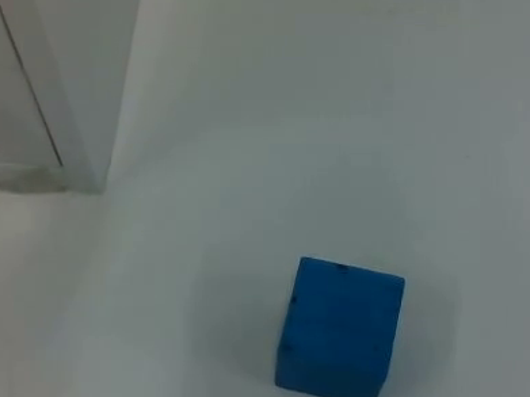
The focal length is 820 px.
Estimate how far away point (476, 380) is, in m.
0.42
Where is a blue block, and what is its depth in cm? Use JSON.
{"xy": [339, 328], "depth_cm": 36.9}
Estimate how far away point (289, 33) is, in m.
0.51
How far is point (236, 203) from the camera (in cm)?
45.5
